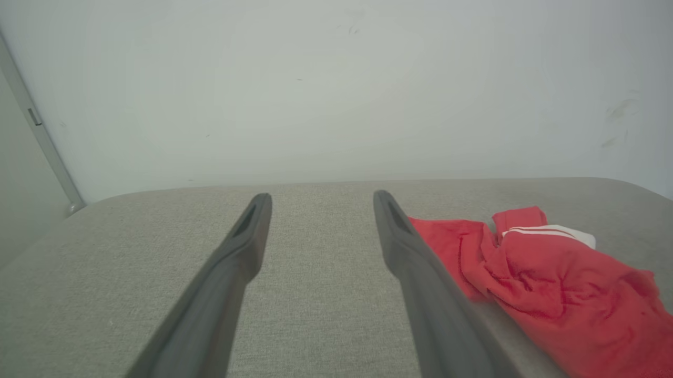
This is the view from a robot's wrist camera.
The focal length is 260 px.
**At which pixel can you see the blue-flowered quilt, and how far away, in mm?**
I can't find the blue-flowered quilt in this picture.

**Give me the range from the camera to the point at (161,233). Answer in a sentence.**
The camera is 334 mm from the point at (161,233).

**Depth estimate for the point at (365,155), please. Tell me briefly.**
629 mm from the camera.

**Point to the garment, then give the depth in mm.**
(541,273), 210 mm

